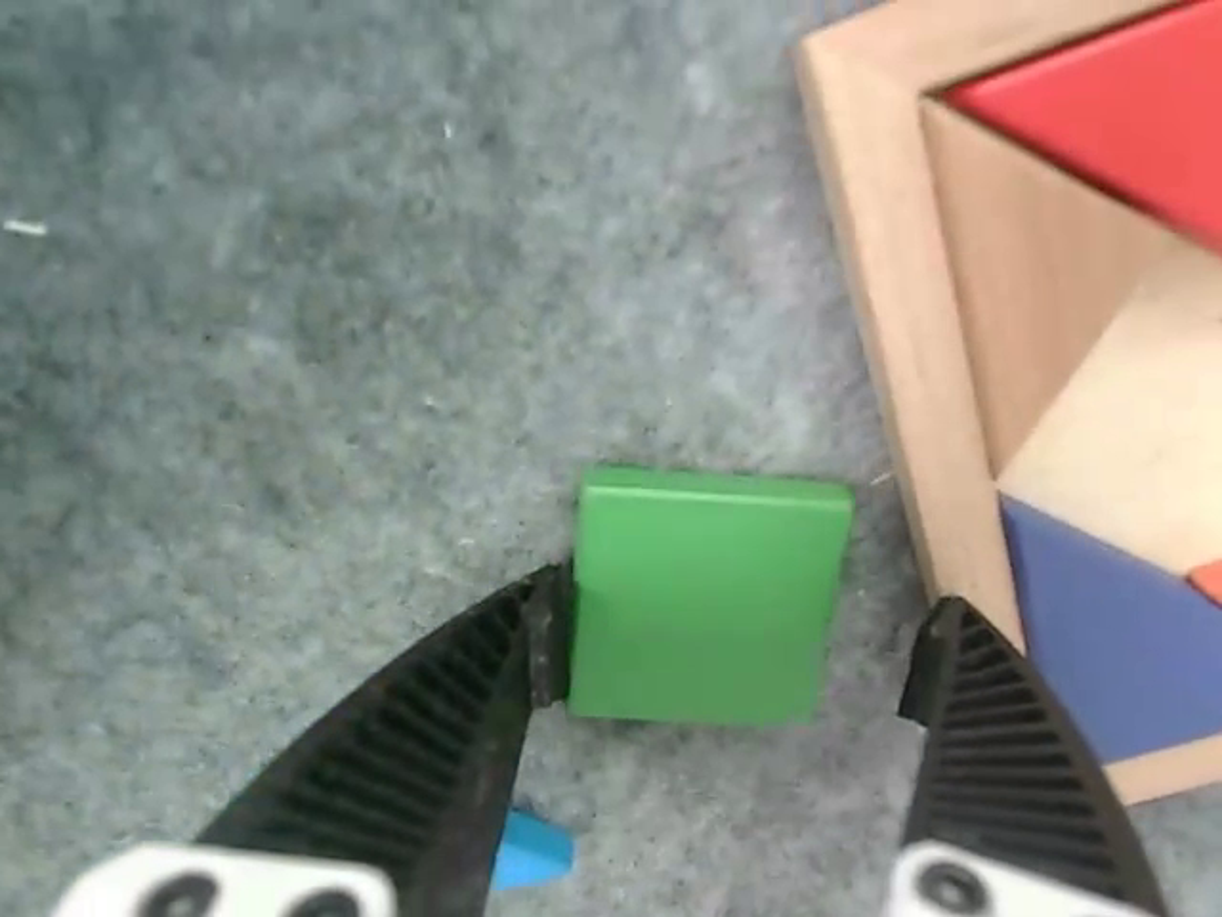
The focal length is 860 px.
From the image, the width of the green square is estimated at 3.7 cm.
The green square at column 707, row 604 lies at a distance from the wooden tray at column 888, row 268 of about 5.2 cm.
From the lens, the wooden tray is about 10.7 cm away.
